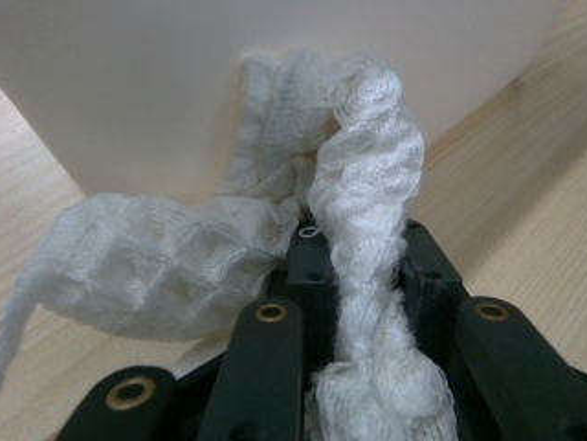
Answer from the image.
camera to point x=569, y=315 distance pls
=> 0.144m, roughly.
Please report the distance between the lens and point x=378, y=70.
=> The camera is 0.091m from point x=378, y=70.
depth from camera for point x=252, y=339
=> Maybe 0.065m.
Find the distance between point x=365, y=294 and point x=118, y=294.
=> Approximately 0.053m.
